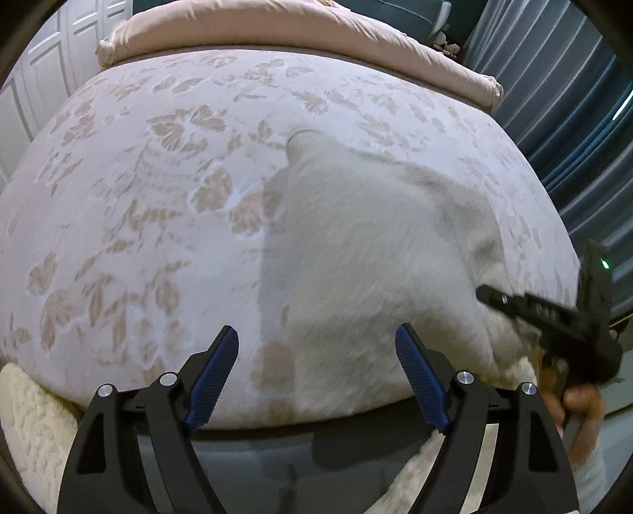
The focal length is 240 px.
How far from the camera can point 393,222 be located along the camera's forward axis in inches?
7.36

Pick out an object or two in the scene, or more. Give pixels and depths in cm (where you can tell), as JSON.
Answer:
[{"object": "bed", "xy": [138, 189], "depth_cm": 21.8}, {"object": "pink duvet", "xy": [276, 31]}]

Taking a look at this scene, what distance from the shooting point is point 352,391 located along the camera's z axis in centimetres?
15.8

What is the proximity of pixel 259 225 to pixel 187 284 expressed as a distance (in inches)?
3.58

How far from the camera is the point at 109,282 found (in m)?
0.169

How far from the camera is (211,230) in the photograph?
8.74 inches

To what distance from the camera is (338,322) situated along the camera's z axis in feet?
0.517

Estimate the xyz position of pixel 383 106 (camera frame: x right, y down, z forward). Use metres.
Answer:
(0.146, -0.355, 0.446)

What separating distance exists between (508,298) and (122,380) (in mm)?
356

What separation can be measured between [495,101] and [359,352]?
135.7 cm

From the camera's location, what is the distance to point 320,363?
0.158m

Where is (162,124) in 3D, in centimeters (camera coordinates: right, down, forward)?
(-23.9, -21.8, 27.3)

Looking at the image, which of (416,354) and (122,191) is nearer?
(416,354)

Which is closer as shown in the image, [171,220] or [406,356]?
[406,356]

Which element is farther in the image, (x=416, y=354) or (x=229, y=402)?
(x=229, y=402)

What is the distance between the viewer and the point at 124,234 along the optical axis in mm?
192

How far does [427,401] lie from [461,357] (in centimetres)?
11.7

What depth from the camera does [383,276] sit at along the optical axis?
16.6 cm
